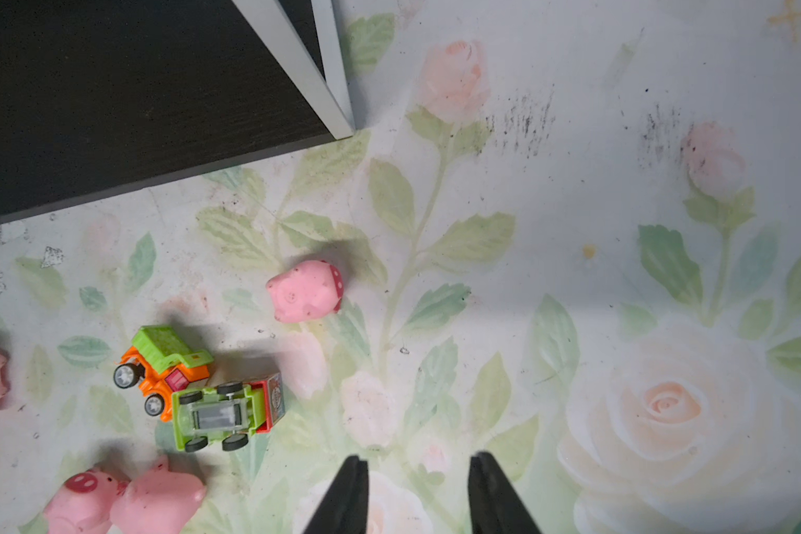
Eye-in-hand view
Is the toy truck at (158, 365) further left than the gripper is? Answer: Yes.
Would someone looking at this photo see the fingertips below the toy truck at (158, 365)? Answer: Yes.
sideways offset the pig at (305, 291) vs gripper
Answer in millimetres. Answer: Something like 58 millimetres left.
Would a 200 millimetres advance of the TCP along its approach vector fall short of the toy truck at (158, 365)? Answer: No.
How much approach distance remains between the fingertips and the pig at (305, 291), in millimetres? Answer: Estimated 106 millimetres.
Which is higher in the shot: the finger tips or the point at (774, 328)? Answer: In the shot, the point at (774, 328) appears higher than the finger tips.
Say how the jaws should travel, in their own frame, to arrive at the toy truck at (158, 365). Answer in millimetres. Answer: Move 145 millimetres left, 51 millimetres down and 93 millimetres forward.
